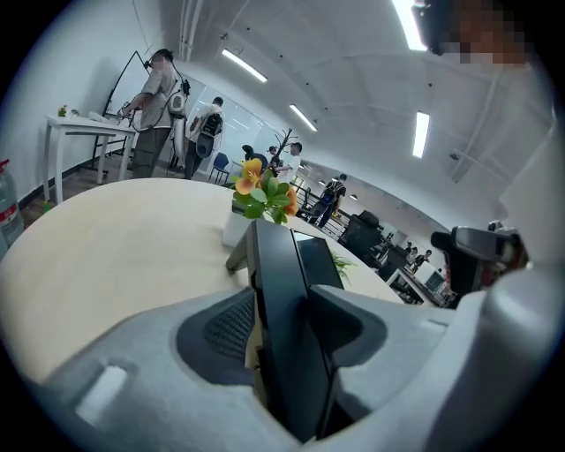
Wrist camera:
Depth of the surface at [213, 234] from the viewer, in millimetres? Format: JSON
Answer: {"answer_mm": 248}
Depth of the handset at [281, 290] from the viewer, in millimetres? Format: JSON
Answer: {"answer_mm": 97}
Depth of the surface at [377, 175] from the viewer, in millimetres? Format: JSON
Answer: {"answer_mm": 3421}
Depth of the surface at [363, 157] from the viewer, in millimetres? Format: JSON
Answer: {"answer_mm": 3685}
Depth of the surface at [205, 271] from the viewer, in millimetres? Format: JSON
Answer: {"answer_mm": 169}
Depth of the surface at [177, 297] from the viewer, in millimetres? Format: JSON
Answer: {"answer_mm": 115}
